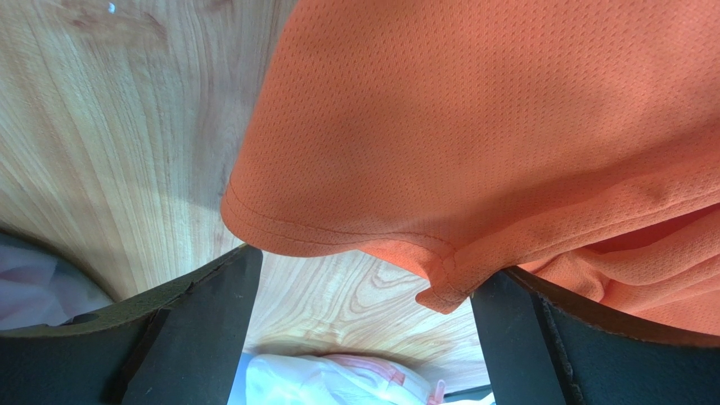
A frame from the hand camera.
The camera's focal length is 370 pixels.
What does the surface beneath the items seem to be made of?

Wood or wood-look laminate

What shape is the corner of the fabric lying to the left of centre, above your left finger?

Rounded, like a curved hem

What depth would a depth sensor at the camera report for the orange shirt seen at (473, 126)?

98 mm

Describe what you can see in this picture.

An orange mesh-textured garment or cloth lies crumpled on a light wood-grain surface between your two dark gripper fingers, with some whitish material at the left and bottom edges.

Estimate the true distance between the spot at pixel (223, 152) and the orange shirt seen at (473, 126).

80 mm

Identify the one closer to the camera: the spot at pixel (122, 232) or the spot at pixel (223, 152).

the spot at pixel (223, 152)

Of the spot at pixel (481, 250) and the spot at pixel (122, 368), which sits deeper in the scene?

the spot at pixel (481, 250)

